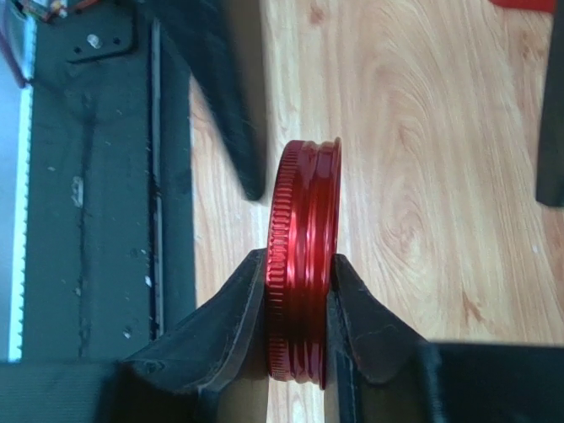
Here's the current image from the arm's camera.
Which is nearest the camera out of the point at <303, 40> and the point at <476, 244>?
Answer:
The point at <476, 244>
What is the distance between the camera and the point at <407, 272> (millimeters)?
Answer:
388 mm
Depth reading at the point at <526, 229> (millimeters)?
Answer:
372 mm
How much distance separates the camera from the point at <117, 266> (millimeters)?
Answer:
449 mm
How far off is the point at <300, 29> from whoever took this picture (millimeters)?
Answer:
452 mm
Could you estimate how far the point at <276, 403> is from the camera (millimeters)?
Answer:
395 mm
